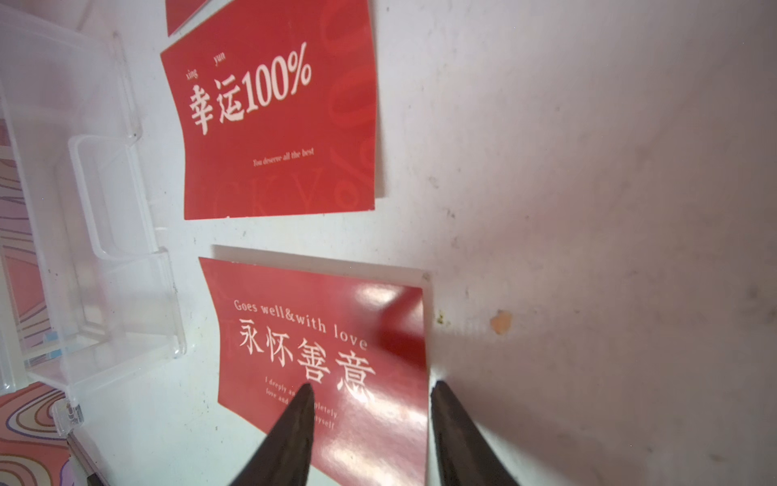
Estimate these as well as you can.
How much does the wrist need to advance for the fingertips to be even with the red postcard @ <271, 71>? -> 0.080 m.
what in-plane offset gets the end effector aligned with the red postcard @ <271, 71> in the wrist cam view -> Left by 0.048 m and up by 0.097 m.
